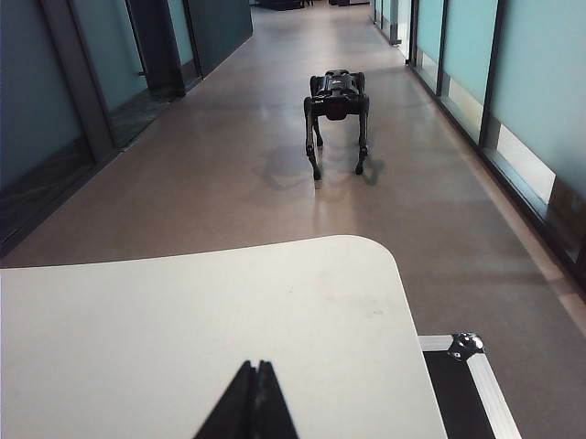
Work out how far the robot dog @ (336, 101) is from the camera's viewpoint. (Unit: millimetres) 1859
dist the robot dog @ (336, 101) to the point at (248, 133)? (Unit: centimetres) 74
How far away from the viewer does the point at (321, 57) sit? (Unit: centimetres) 372
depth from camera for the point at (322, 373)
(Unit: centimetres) 28
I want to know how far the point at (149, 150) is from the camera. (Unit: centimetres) 237
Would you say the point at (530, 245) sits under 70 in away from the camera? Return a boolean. true
